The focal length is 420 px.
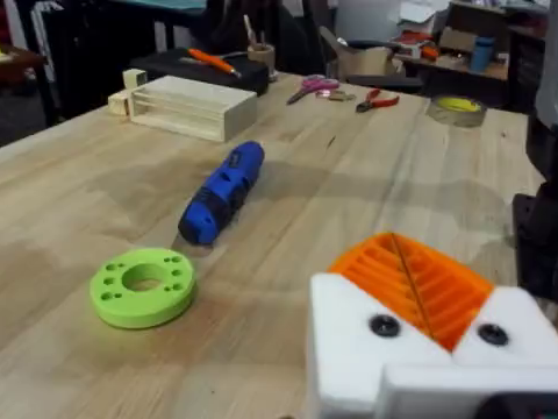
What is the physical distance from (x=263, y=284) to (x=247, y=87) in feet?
1.65

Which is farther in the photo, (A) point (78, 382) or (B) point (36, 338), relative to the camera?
(B) point (36, 338)

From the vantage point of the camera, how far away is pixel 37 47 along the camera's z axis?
2064 mm

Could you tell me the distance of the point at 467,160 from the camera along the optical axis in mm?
663

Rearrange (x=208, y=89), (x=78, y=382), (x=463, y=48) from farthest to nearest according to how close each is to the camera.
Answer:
(x=463, y=48) → (x=208, y=89) → (x=78, y=382)

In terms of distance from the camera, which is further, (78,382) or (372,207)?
(372,207)

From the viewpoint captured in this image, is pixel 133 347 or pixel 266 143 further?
pixel 266 143

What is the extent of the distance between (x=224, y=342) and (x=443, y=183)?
39.8 cm

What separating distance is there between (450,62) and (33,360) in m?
2.37

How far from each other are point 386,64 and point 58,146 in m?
1.38

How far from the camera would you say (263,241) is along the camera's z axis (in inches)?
18.23

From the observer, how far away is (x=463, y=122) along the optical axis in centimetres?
77.8

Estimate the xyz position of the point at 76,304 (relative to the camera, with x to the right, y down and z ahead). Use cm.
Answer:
(-17.8, 8.3, 37.6)

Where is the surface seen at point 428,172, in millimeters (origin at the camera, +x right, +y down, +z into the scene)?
(220, -54, 618)

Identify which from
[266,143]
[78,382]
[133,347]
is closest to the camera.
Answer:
[78,382]

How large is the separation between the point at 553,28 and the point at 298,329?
332mm

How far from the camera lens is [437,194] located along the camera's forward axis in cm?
56.6

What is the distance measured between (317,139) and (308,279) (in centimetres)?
34.6

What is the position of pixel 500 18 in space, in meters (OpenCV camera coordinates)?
(1.117, -0.964, 2.112)

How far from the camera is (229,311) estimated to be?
37.6 centimetres

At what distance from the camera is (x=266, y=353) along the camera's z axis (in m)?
0.34

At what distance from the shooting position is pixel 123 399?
0.990ft

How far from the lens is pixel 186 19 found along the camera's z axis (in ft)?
5.22
